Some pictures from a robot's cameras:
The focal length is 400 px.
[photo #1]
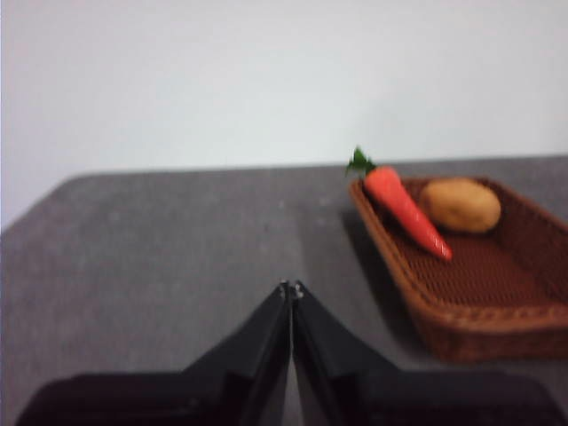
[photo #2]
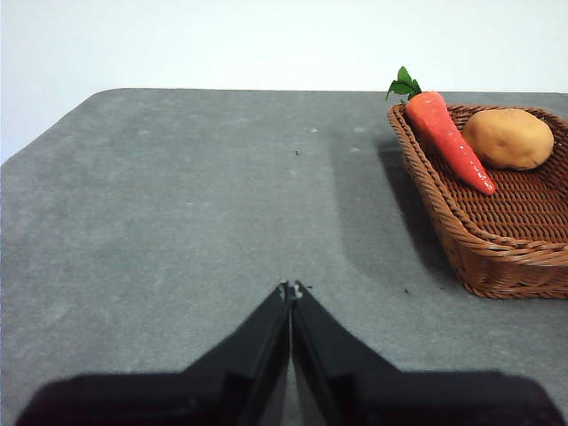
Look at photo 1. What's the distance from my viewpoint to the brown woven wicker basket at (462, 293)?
37.3 cm
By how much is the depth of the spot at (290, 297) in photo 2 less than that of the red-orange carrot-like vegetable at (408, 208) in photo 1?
33.1 cm
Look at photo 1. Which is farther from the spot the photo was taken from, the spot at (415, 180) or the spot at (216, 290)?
the spot at (415, 180)
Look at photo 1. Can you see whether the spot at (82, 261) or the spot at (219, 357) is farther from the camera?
the spot at (82, 261)
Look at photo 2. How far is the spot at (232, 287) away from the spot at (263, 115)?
36.8 cm
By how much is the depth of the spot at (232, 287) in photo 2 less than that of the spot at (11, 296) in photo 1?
8.2 cm
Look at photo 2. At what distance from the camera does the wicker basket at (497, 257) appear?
24.4 cm
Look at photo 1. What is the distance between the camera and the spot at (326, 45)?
67.7 cm
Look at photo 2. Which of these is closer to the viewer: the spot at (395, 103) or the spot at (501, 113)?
the spot at (501, 113)
